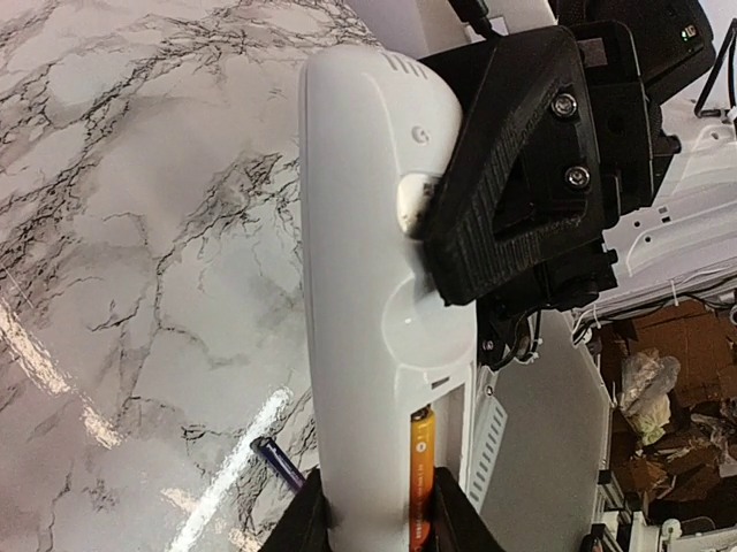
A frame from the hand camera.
Prompt: Which has the larger depth value, the surface at column 188, row 125 or the surface at column 358, row 108?
Response: The surface at column 188, row 125, I'd say.

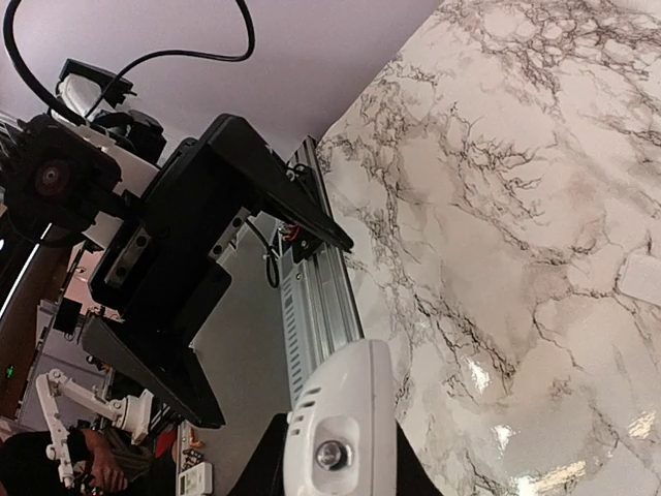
Prompt: Which has the larger depth value, the surface at column 365, row 196 or the surface at column 568, row 260?
Response: The surface at column 365, row 196, I'd say.

